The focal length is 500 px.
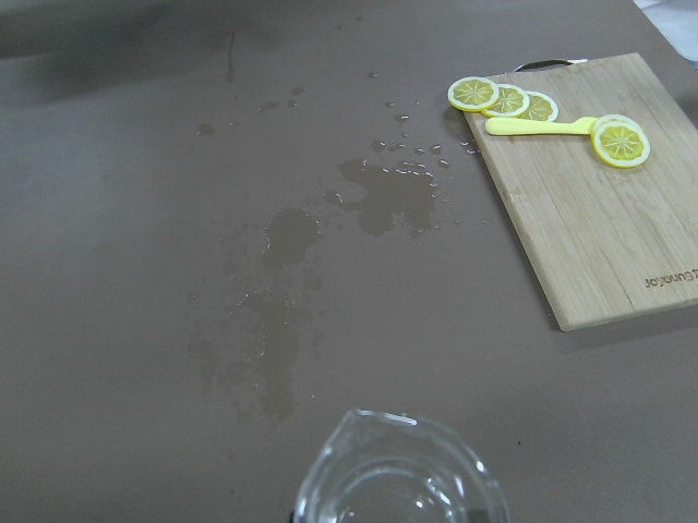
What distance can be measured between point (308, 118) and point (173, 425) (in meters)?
0.376

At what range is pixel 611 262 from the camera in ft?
1.557

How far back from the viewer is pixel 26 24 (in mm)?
727

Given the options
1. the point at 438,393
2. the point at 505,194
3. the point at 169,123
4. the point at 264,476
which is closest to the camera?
the point at 264,476

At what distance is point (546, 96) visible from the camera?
0.584 metres

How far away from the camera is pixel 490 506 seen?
384 mm

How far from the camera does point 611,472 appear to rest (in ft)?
1.296

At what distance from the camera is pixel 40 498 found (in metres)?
0.396

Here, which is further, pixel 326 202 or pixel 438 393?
pixel 326 202

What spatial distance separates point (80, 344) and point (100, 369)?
0.116 ft

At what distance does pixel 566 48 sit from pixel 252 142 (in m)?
0.431

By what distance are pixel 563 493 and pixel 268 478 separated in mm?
229

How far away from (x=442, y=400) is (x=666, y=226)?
286 millimetres

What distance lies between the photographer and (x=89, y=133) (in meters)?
0.608

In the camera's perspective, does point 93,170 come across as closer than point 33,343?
No

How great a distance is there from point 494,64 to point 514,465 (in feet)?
1.605

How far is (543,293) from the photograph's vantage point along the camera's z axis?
1.570 feet

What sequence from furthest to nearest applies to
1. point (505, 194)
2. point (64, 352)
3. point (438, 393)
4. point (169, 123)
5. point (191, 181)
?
point (169, 123), point (191, 181), point (505, 194), point (64, 352), point (438, 393)

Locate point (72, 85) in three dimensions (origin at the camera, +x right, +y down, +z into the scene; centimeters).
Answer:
(-36.1, -22.7, 65.4)

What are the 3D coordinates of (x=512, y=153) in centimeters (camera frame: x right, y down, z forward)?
(17.6, -11.6, 54.9)

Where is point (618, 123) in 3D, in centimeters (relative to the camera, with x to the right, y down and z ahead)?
(29.2, -14.8, 54.7)

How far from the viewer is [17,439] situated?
42.0cm
